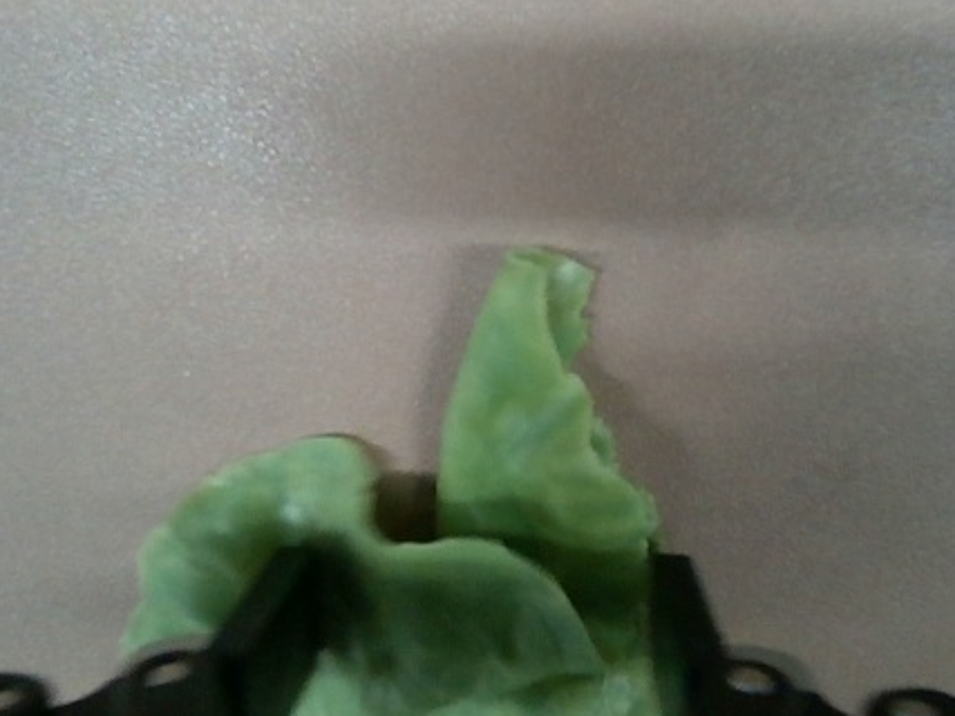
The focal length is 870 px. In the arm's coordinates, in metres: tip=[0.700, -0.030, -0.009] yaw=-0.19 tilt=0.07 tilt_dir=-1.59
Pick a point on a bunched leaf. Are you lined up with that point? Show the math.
Bunched leaf: pixel (486, 526)
Going straight down, the gripper lands at: (482, 617)
Offset right in the image ~ 0.003 m
Offset up in the image ~ 0.028 m
Image right, in the arm's axes = (cos(yaw), sin(yaw)) = (cos(-0.19), sin(-0.19)) = (0.982, -0.189)
Image up, in the arm's axes = (-sin(yaw), cos(yaw)) = (0.189, 0.982)
Move = offset right * image right + offset up * image up = 0.003 * (0.982, -0.189) + 0.028 * (0.189, 0.982) = (0.008, 0.027) m
Goal = tip + move = (0.700, -0.030) + (0.008, 0.027) = (0.708, -0.003) m
Length of the move = sqrt(0.008**2 + 0.027**2) = 0.028 m
Lined up (within 0.02 m)? 0.028 >= 0.02, so no
